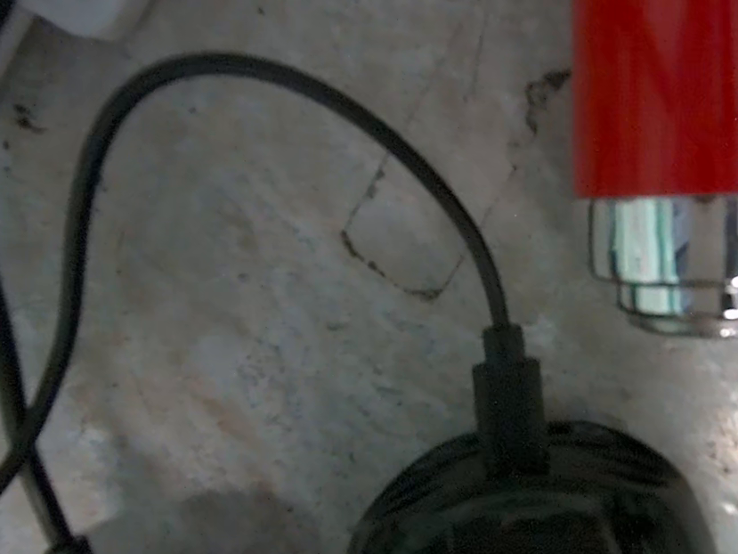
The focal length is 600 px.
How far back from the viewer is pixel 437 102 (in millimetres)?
97

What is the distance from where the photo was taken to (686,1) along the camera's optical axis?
0.186 ft

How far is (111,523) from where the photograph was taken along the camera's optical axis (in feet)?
0.411

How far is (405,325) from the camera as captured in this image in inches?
4.09

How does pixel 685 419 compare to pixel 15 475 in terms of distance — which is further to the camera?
pixel 15 475

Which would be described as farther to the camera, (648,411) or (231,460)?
(231,460)

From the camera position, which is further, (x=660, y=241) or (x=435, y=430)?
(x=435, y=430)

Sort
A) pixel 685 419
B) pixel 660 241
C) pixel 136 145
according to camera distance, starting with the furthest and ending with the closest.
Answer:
1. pixel 136 145
2. pixel 685 419
3. pixel 660 241

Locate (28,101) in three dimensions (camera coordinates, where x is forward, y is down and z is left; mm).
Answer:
(116, -26, 51)

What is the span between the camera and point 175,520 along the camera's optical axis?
0.400 feet

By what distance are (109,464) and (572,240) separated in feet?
0.295

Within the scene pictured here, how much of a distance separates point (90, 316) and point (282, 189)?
40mm

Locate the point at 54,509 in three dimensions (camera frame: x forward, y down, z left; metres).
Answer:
(0.112, 0.034, 0.046)

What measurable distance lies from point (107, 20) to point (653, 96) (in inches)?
3.21

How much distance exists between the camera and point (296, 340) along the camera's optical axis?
0.110m

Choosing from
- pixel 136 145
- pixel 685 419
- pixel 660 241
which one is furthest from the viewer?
pixel 136 145

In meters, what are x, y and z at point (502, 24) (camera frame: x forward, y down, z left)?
(0.092, -0.037, -0.021)

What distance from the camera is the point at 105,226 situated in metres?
0.116

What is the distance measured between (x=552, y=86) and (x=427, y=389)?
0.169 feet

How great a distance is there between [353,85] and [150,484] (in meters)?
0.075

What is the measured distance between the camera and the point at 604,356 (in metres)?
0.094

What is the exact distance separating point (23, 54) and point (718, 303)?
0.111m

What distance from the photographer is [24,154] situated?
0.386ft
